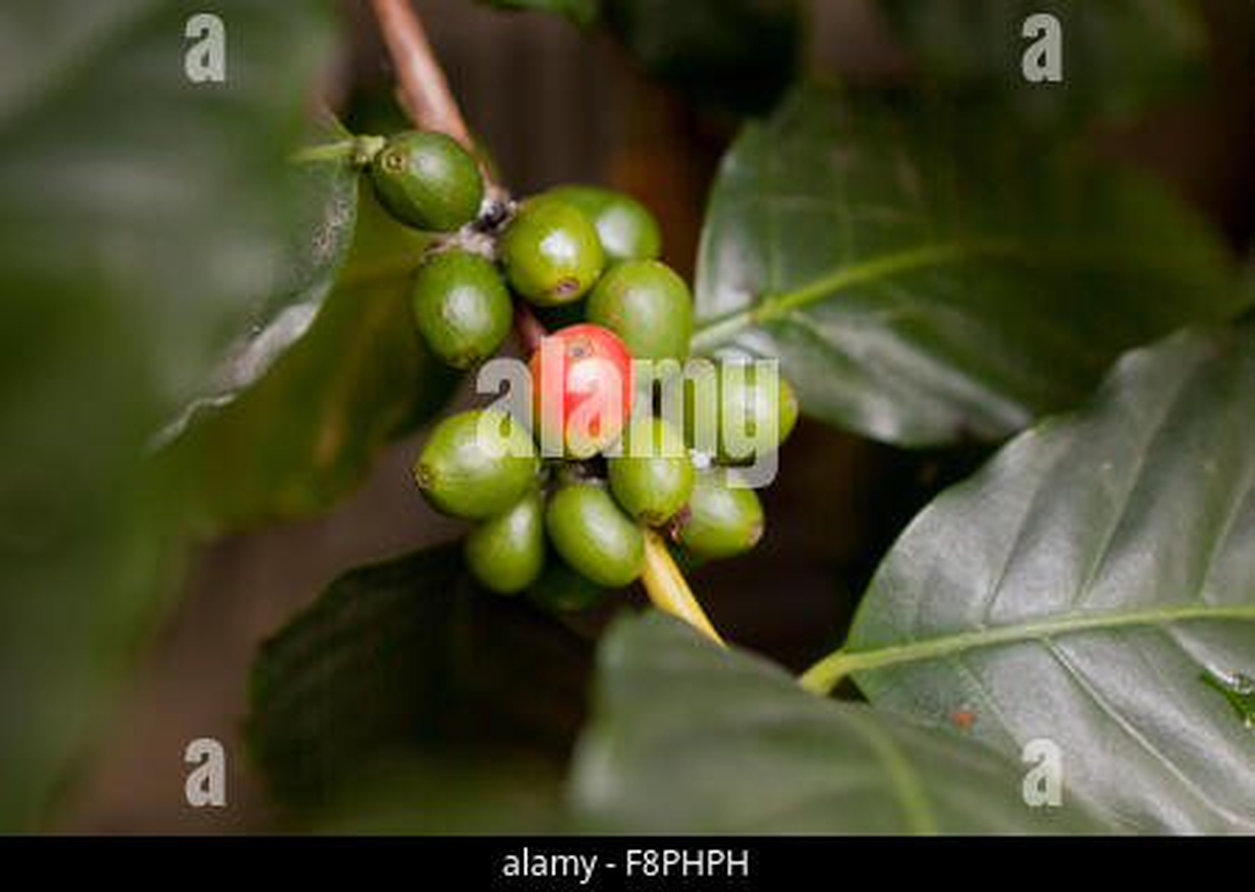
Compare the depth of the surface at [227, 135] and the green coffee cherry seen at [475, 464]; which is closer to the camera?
In the depth comparison of the surface at [227, 135] and the green coffee cherry seen at [475, 464], the closer one is the surface at [227, 135].
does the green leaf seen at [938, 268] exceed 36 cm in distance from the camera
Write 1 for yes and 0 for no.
0
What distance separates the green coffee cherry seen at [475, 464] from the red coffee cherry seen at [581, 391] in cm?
The distance from the green coffee cherry seen at [475, 464] to the red coffee cherry seen at [581, 391] is 1.4 cm.
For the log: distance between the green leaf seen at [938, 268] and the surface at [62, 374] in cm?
distance from the green leaf seen at [938, 268] to the surface at [62, 374] is roughly 15.2 cm
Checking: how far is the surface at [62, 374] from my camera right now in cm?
The distance between the lens and the surface at [62, 374] is 13.1 cm.
